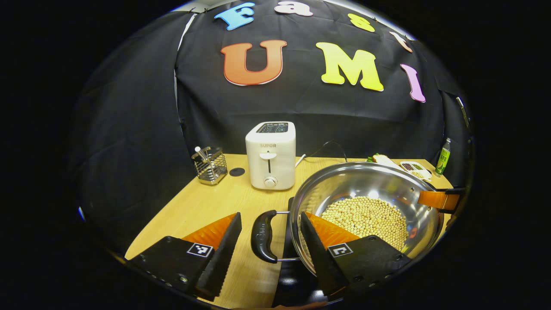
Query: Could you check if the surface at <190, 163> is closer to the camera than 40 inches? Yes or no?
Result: yes
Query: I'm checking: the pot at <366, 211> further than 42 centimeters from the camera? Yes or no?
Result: no
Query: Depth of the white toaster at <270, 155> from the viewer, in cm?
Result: Looks like 28.6 centimeters.
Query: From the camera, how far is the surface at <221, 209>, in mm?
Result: Around 266 millimeters.
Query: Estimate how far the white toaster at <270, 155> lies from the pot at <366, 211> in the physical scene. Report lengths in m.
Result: The distance is about 0.228 meters.
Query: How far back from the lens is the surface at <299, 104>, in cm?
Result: About 52.8 centimeters.
